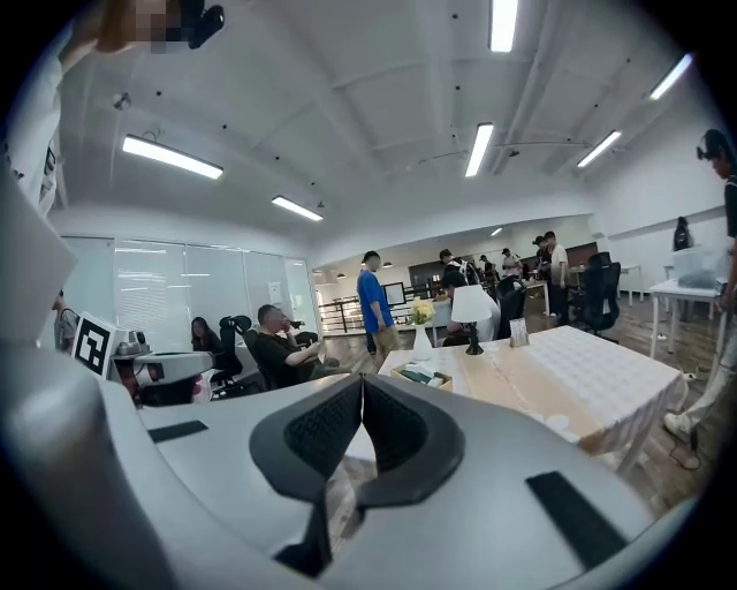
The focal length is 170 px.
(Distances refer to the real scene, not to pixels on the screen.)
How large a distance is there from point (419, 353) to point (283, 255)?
13.197 ft

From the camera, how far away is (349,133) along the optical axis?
89.21 inches

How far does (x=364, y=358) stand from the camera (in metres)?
2.984

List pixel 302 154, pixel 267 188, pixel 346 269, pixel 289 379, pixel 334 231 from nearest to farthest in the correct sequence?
pixel 289 379, pixel 302 154, pixel 267 188, pixel 334 231, pixel 346 269

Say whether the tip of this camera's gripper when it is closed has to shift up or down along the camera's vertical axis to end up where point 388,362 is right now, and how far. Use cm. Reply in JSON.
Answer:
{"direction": "down", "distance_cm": 36.6}

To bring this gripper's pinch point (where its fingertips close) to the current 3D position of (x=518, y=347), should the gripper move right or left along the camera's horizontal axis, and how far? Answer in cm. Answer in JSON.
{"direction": "right", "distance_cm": 82.0}

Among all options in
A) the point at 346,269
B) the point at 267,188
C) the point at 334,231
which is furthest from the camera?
the point at 346,269

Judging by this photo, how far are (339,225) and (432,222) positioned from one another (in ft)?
7.947

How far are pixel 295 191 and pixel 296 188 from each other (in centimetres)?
12.0

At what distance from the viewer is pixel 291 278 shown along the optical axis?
4.118 m

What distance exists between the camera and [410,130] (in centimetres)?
229.6

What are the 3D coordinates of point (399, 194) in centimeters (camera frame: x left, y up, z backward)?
(-81.8, 236.8, -391.2)

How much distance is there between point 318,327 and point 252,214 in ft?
10.853

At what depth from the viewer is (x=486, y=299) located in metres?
0.791

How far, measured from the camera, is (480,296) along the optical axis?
78.6 cm

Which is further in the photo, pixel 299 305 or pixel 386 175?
pixel 299 305

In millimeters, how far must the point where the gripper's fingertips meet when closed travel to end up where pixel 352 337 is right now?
4714

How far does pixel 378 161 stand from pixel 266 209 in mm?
2687

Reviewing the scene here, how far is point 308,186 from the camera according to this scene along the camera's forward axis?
3.352 meters

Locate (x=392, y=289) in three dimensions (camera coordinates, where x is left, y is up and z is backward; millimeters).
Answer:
(-534, 16, -3487)

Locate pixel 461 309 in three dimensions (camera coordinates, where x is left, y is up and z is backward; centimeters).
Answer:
(-48.9, -9.7, -82.3)

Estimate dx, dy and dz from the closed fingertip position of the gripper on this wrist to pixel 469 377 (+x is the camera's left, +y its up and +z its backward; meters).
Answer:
(-0.442, -0.312, -0.516)

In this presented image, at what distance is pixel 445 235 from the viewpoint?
3709 mm

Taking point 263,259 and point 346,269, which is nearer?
point 263,259

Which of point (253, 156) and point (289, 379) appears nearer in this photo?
point (289, 379)

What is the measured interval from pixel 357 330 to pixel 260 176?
14.272 feet

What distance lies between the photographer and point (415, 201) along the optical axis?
3822mm
